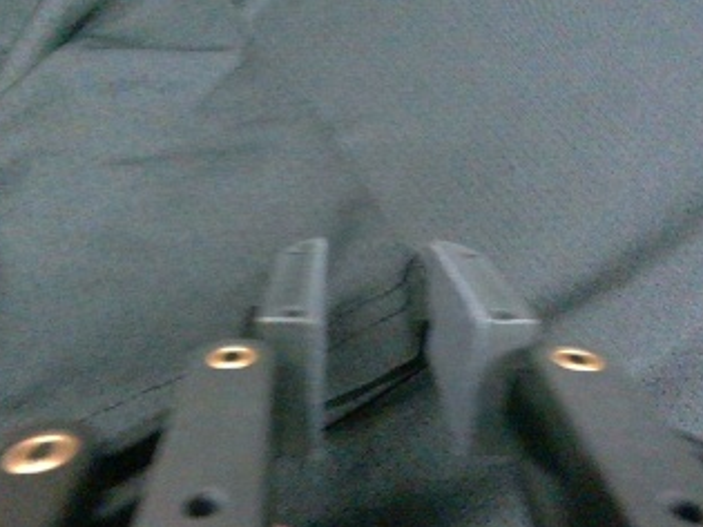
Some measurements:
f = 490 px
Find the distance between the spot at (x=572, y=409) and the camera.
About 6.2cm
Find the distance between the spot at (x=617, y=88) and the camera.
About 16.1cm
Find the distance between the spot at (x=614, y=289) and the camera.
About 12.6cm
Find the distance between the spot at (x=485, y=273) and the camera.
About 9.0cm
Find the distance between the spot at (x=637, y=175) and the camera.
About 14.9cm
